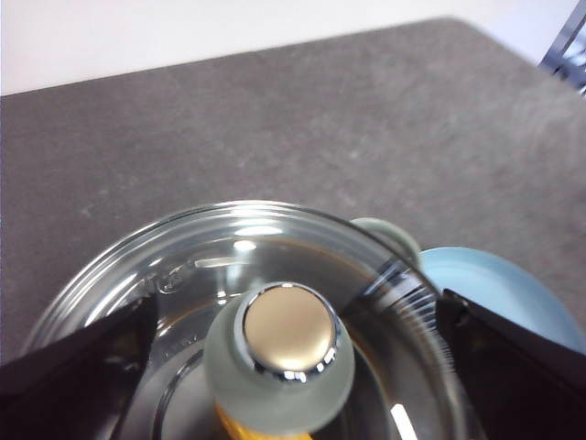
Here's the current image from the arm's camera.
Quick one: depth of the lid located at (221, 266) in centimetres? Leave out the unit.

28.4

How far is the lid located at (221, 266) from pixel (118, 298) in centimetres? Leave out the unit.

6.8

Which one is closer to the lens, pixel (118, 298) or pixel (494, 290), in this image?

pixel (118, 298)

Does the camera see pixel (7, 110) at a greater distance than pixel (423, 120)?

nope

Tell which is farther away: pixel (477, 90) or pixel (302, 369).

pixel (477, 90)

